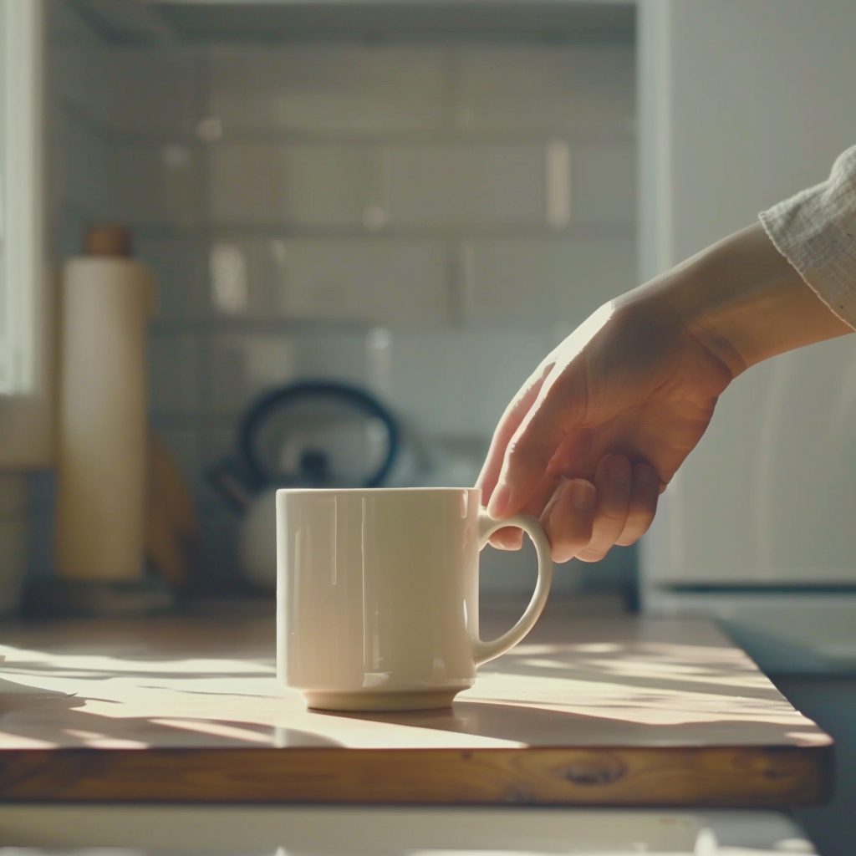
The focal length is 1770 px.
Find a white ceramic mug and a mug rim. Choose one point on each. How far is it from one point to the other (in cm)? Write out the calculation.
White ceramic mug: pixel (387, 595), depth ≈ 80.6 cm
Mug rim: pixel (372, 489), depth ≈ 80.9 cm
Offset across the image ≈ 4.9 cm
Depth offset = 80.9 - 80.6 = 0.3 cm
Straight-line distance = √(offset across the image² + depth offset²) = √(4.9² + 0.3²) = 4.9 cm
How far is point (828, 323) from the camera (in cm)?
89.6
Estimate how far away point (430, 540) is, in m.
0.81
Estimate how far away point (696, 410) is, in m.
0.96
